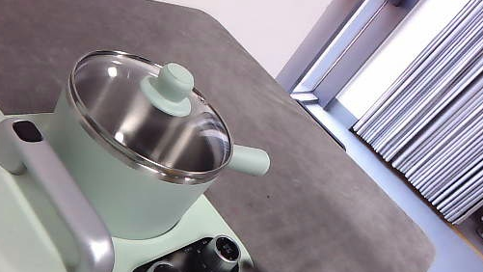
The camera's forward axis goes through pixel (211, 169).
Question: Report x, y, z in mm for the silver handle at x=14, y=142, relative to the camera, with axes x right, y forward, z up.
Answer: (-136, 304, 19)

Question: What is the position of the lid in mm, measured from the camera along the axes x right, y forward, z up?
Answer: (-61, 367, 53)

Question: Give three numbers, x, y, z, in mm: the position of the knob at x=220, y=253 relative to the camera, with axes x right, y forward, z up.
Answer: (8, 412, -79)

